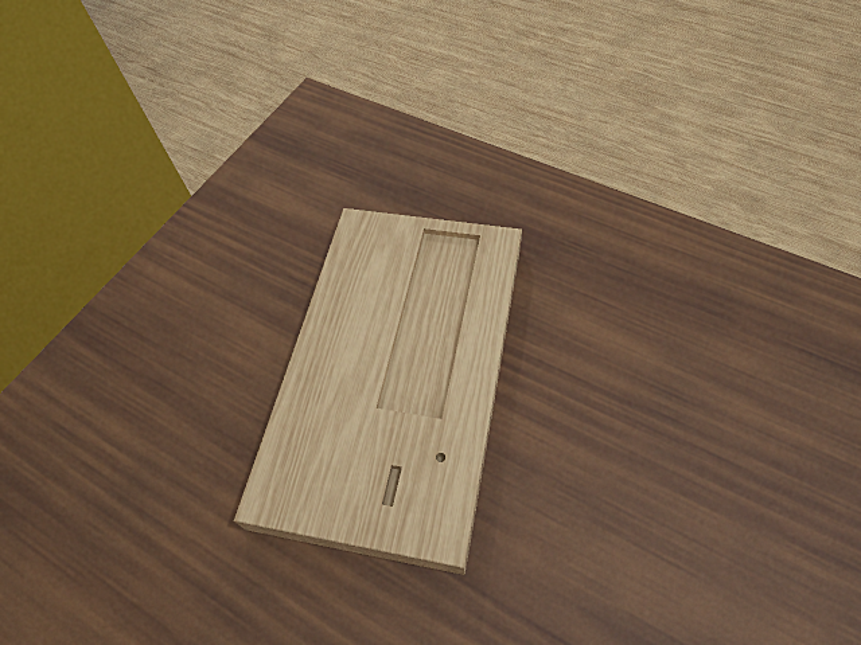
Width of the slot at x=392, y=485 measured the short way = 0.6 cm
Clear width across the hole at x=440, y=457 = 0.5 cm
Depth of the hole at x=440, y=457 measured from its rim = 0.6 cm
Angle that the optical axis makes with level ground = 59°
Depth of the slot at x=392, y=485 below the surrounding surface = 0.6 cm
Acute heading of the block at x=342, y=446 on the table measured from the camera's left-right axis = 78°
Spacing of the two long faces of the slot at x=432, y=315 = 3.7 cm
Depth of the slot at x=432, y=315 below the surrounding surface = 0.5 cm
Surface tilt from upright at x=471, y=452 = 90°
